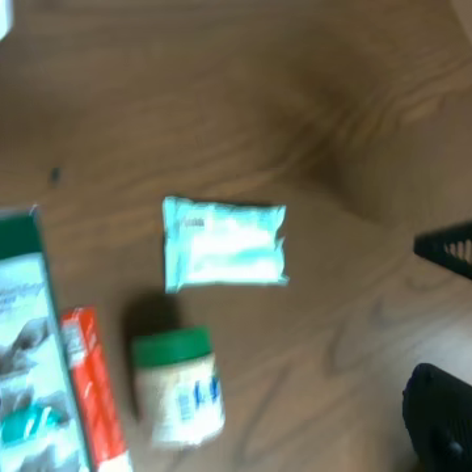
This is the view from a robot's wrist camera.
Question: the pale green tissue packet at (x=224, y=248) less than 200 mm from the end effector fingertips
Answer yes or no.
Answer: No.

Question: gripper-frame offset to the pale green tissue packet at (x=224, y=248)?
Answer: Right 27 mm / down 119 mm / forward 294 mm.

